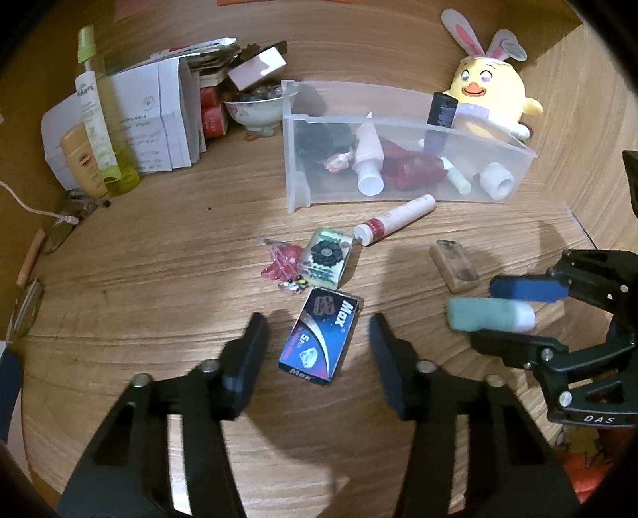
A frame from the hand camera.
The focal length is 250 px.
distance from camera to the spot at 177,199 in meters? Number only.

0.204

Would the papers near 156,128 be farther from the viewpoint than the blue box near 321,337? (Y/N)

Y

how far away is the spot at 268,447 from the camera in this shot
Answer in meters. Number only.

0.086

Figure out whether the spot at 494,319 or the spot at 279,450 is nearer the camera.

spot at 279,450

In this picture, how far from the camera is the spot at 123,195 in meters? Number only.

0.212

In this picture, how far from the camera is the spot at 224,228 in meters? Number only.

0.177

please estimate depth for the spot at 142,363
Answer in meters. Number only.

0.105

